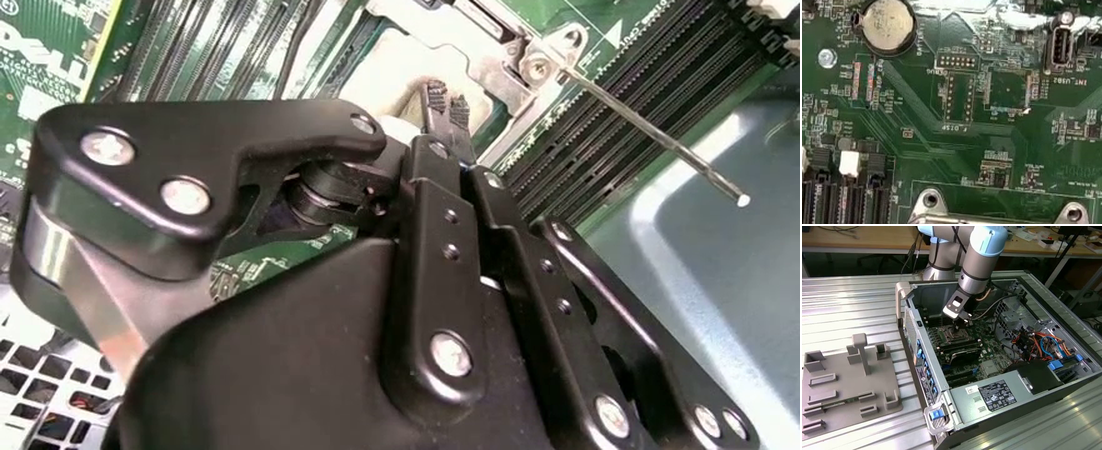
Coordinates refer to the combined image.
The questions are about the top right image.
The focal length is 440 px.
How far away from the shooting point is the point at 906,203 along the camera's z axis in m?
0.167

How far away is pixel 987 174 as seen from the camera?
168mm

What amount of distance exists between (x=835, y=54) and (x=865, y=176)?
0.050 m

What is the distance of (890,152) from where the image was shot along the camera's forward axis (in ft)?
0.558

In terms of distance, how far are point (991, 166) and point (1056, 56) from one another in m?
0.047

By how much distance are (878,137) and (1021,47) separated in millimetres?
66

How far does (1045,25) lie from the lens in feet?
0.569

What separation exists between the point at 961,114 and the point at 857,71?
1.75 inches

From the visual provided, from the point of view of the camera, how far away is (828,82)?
0.174 meters

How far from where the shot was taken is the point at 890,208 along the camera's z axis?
0.167m

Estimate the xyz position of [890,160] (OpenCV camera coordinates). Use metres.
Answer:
(-0.024, 0.019, 0.169)

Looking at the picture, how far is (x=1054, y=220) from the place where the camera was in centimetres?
16.5

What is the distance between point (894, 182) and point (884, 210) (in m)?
0.012

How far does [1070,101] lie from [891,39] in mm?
72

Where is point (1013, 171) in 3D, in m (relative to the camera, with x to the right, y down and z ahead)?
(0.024, 0.023, 0.168)

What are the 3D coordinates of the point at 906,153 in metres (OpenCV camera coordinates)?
(-0.018, 0.016, 0.170)

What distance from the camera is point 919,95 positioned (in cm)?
17.2

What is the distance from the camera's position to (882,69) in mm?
174
